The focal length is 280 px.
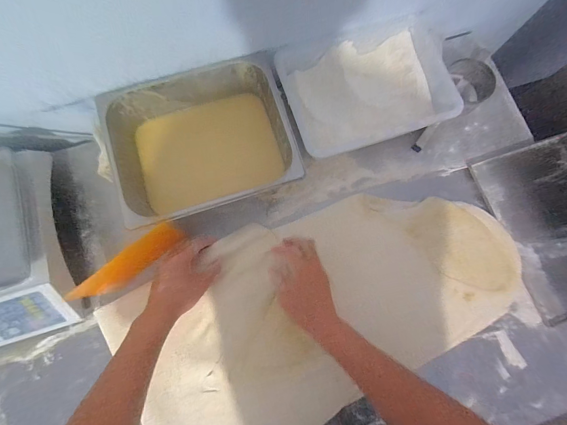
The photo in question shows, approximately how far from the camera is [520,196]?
1.926ft

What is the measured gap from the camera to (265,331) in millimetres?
520

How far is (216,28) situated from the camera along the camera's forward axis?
492 mm

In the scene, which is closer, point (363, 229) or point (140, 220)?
point (140, 220)

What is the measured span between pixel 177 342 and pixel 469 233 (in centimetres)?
59.9

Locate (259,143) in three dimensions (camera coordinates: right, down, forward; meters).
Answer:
(-0.051, -0.147, 0.594)

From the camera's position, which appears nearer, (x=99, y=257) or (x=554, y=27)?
(x=99, y=257)

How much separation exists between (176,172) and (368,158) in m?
0.41

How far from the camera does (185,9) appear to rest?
46.3 centimetres

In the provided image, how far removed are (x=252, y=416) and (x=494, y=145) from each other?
28.71 inches

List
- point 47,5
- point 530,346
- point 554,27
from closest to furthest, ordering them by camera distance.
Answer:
point 47,5 < point 530,346 < point 554,27

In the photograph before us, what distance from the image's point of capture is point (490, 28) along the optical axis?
831mm

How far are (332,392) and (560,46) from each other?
3.189 feet

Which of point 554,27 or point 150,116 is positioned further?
point 554,27

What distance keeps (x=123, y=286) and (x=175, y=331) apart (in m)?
0.12

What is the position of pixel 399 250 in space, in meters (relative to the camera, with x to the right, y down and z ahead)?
(0.235, 0.076, 0.569)

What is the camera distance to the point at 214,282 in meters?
0.51

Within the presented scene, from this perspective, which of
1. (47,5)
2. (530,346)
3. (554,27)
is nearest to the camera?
(47,5)

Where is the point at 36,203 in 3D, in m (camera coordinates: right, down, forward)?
(-0.431, -0.016, 0.487)

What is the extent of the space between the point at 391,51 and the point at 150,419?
2.767ft

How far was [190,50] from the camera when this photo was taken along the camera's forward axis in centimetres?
49.7

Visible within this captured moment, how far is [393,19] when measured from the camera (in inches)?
23.26

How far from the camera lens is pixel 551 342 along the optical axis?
0.54 meters
